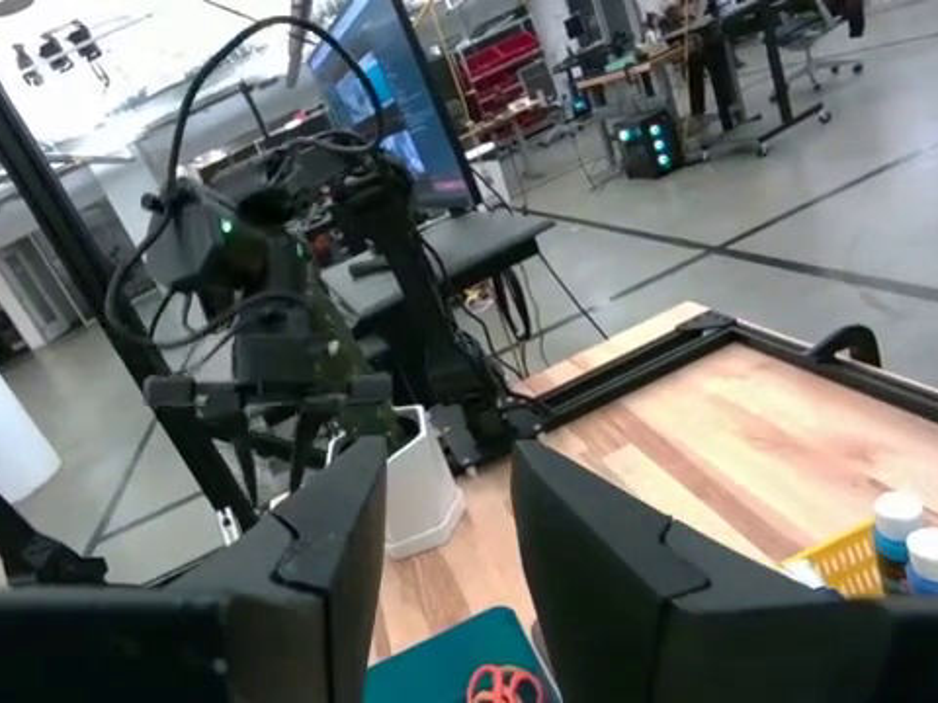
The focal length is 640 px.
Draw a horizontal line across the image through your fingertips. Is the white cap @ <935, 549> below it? yes
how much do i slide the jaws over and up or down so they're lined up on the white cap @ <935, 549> right 13.0 inches, down 7.7 inches
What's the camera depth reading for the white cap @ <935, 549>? 15.5 inches
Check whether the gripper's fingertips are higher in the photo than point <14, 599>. yes
